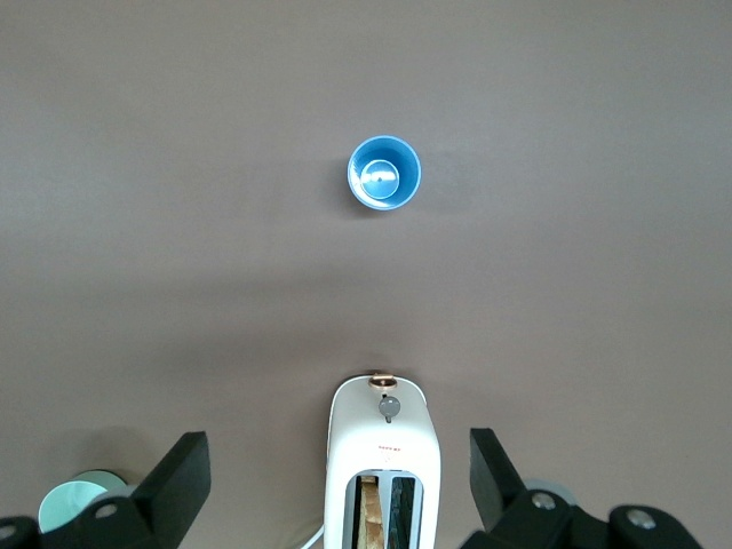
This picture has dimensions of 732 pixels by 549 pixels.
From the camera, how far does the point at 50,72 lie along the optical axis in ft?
1.89

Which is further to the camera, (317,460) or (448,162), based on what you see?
(317,460)

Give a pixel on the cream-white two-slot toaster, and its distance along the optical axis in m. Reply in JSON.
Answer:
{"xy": [383, 463], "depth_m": 0.490}

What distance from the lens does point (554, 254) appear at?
2.045 ft

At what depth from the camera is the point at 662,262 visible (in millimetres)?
627

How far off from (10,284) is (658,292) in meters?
0.92

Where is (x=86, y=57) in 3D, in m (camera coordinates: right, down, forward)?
(-0.369, -0.286, 0.573)

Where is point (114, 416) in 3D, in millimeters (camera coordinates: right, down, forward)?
(-377, 209, 652)

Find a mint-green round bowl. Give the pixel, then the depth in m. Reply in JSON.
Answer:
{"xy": [70, 503], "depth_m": 0.632}

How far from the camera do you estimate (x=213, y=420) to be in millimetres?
655

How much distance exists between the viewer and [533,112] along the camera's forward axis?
592mm

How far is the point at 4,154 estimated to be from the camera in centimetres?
59.0

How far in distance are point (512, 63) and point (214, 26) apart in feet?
1.29

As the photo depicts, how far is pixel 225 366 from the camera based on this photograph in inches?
25.30

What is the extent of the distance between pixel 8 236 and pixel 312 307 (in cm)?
43.2

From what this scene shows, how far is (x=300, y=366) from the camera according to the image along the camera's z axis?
25.36 inches

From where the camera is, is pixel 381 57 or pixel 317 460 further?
pixel 317 460

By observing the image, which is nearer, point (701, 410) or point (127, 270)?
point (127, 270)

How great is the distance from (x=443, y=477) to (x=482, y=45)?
0.62 m
